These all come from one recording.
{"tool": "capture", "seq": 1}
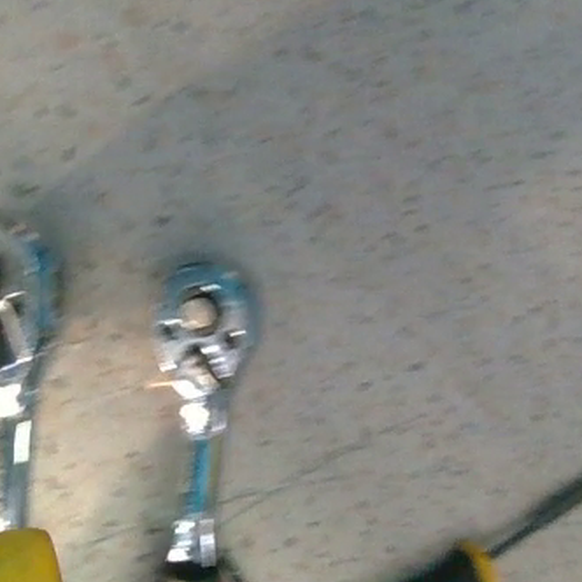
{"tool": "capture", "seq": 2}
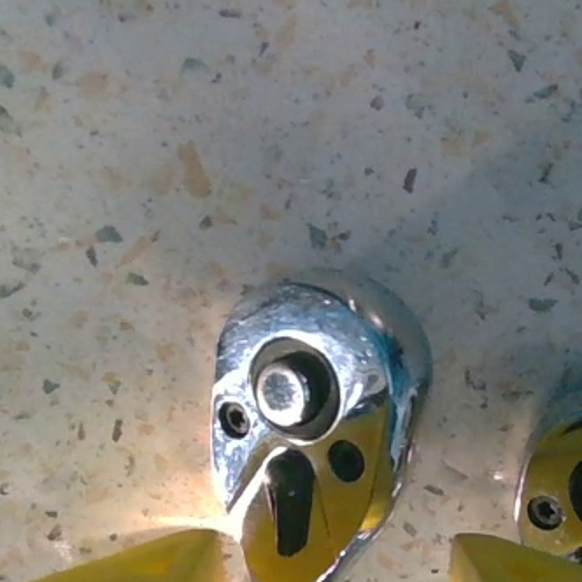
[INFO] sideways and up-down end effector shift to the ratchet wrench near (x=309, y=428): Left 0.3 centimeters / up 2.4 centimeters
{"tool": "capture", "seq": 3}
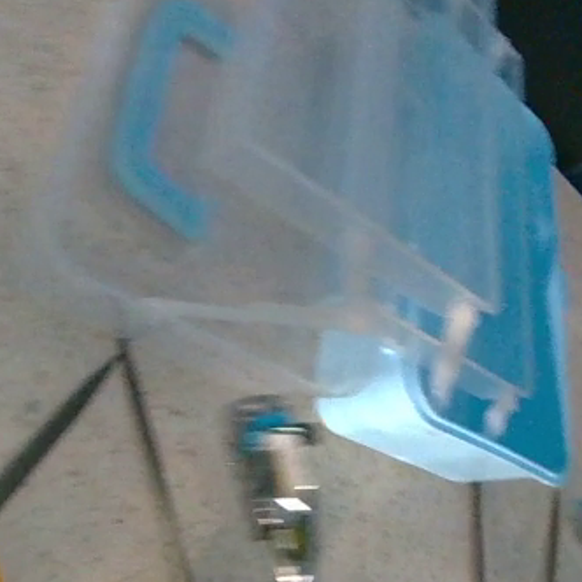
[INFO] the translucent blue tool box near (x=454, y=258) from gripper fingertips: 16.9 centimeters
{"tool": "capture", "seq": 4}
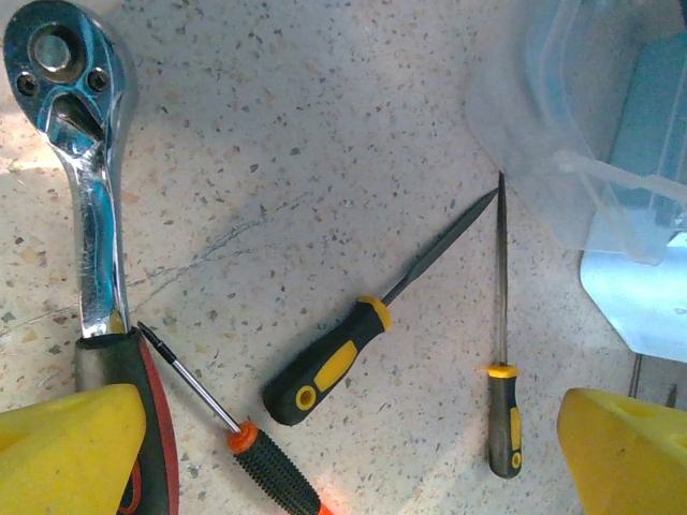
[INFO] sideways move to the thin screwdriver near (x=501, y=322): Right 8.8 centimeters
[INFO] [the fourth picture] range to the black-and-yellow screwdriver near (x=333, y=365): 15.3 centimeters
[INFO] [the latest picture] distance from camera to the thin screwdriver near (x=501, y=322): 24.1 centimeters
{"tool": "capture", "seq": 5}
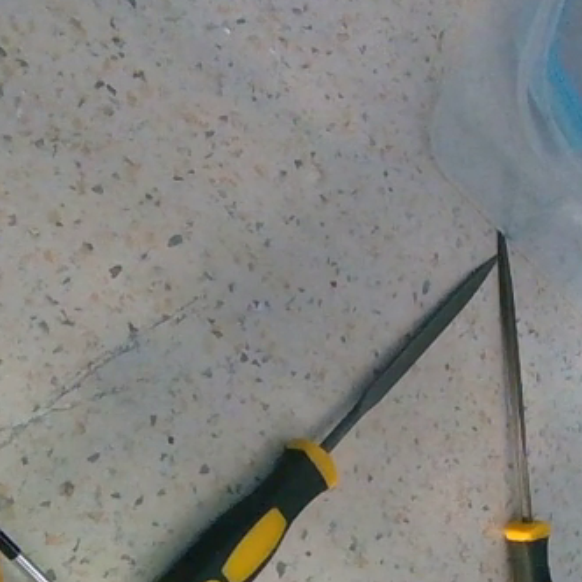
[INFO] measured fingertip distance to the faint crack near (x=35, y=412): 9.4 centimeters
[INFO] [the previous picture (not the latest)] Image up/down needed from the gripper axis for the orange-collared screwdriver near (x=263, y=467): Down
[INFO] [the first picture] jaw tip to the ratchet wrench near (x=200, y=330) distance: 9.2 centimeters
